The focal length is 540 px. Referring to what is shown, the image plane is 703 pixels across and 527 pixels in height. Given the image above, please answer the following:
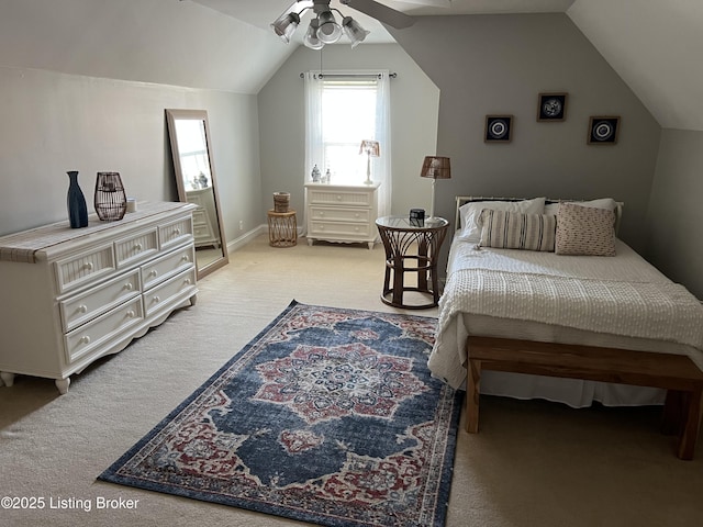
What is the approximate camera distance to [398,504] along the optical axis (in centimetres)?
223

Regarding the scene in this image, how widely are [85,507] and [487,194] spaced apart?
12.4 feet

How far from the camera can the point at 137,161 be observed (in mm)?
4363

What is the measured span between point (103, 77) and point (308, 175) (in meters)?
3.02

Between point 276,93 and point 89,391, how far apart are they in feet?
14.7

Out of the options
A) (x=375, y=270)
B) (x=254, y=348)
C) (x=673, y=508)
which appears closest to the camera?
(x=673, y=508)

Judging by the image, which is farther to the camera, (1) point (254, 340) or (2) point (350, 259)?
(2) point (350, 259)

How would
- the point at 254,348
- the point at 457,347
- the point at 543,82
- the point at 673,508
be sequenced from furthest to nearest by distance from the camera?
the point at 543,82, the point at 254,348, the point at 457,347, the point at 673,508

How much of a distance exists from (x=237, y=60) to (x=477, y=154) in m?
2.55

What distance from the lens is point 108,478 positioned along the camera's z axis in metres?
2.35

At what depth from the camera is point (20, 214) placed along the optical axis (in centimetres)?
330

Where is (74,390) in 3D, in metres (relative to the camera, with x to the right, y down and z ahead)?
(-1.58, 0.72, 3.11)

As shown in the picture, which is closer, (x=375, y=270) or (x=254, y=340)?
(x=254, y=340)

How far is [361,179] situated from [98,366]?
3.95 meters

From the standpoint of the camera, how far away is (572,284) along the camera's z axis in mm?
3010

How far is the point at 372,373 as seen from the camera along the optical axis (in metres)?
3.32

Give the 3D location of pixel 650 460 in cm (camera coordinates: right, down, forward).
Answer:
(140, 92, 254)

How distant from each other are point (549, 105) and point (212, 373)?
337 cm

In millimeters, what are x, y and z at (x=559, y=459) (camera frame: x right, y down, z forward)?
(973, 916, 2545)

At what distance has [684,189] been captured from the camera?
13.0 ft

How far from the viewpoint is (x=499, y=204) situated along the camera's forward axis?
14.3 feet

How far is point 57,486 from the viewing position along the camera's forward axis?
2309 mm

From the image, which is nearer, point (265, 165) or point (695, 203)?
point (695, 203)
